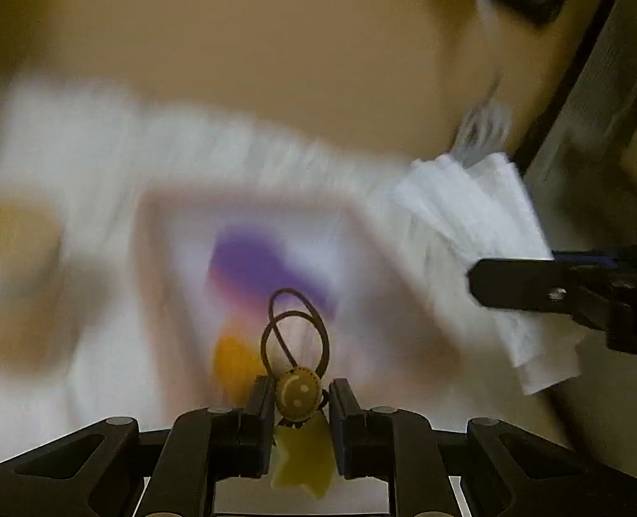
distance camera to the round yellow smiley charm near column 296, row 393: 12.9 cm
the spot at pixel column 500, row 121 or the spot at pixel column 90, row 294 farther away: the spot at pixel column 500, row 121
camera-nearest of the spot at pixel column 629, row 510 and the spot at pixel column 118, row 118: the spot at pixel column 629, row 510
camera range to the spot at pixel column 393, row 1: 38.8 cm
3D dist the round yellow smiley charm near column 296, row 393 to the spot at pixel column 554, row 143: 42.8 cm
